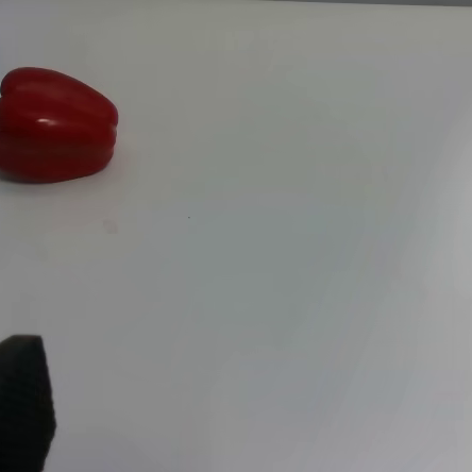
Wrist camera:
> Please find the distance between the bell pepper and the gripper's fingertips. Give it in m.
About 0.393 meters
